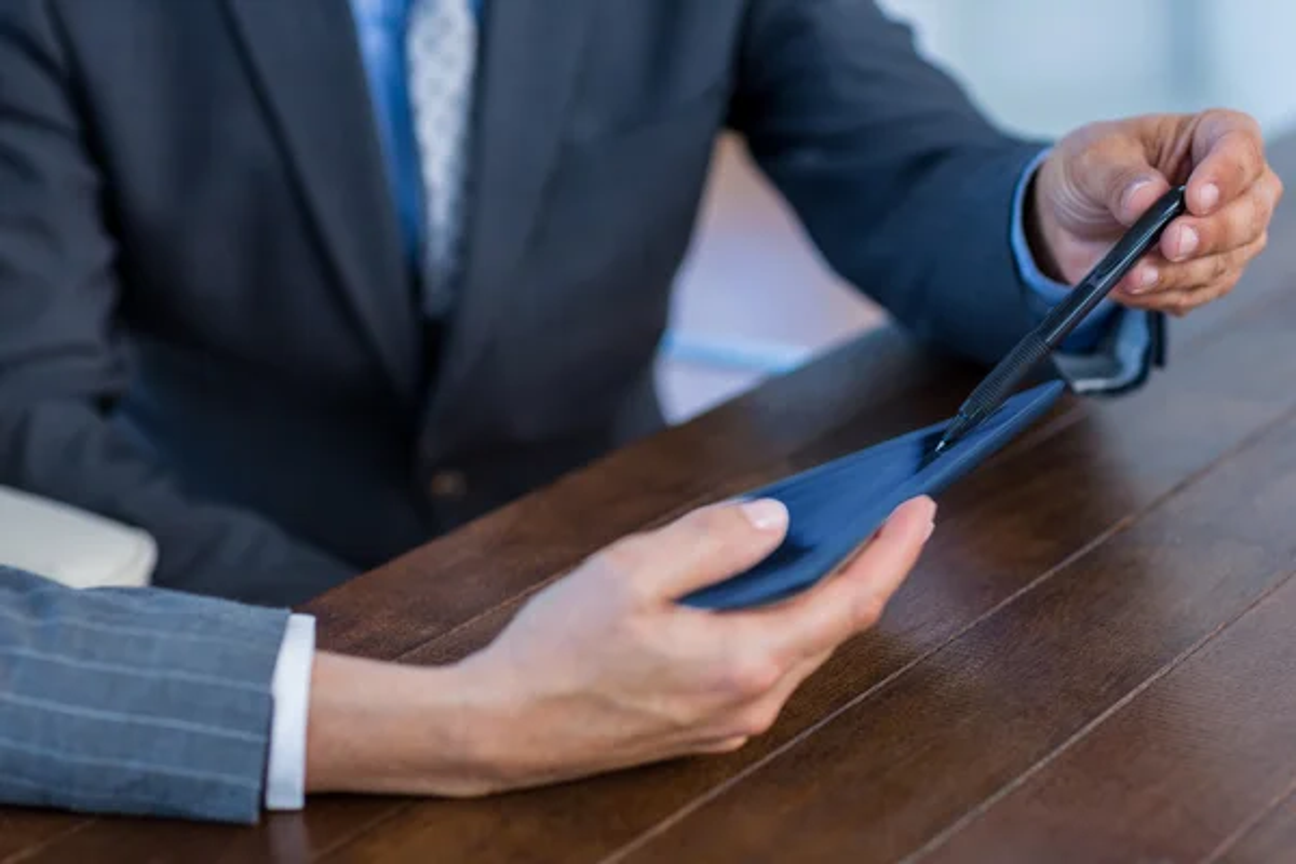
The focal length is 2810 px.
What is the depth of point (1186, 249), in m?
1.256
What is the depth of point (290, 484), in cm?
170.3
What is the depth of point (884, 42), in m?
1.657
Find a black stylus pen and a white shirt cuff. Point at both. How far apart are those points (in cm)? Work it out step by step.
Black stylus pen: pixel (1063, 318), depth ≈ 119.3 cm
White shirt cuff: pixel (290, 716), depth ≈ 107.1 cm
Difference in the image plane ≈ 34.9 cm
Depth difference = 119.3 − 107.1 = 12.2 cm
Total distance = √(difference in the image plane² + depth difference²) = √(34.9² + 12.2²) = 37.0 cm
